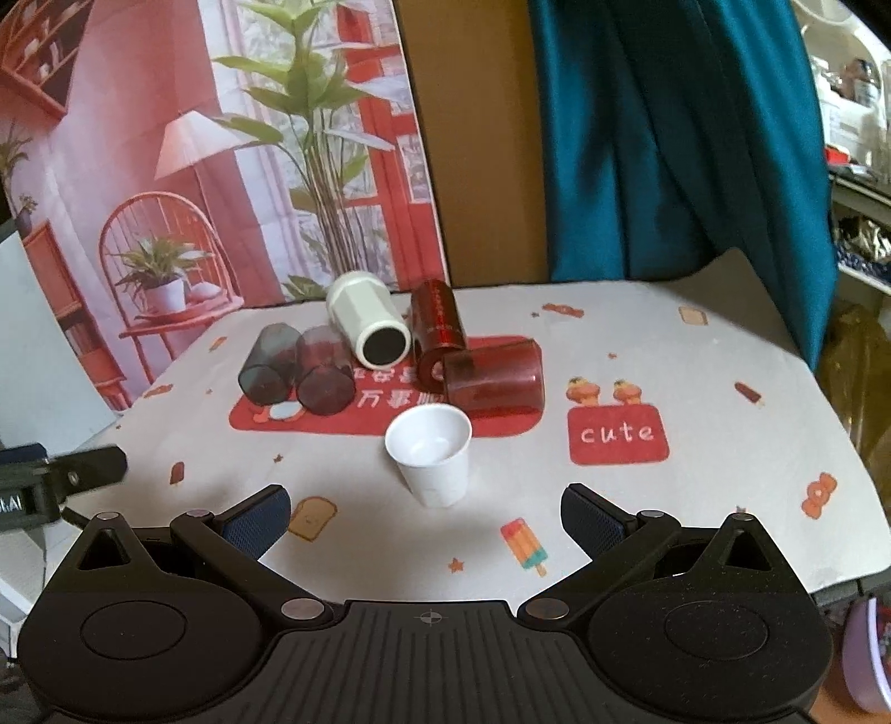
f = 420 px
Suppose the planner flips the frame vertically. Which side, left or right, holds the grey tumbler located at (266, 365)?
left
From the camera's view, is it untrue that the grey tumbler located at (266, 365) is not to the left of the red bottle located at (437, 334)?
yes
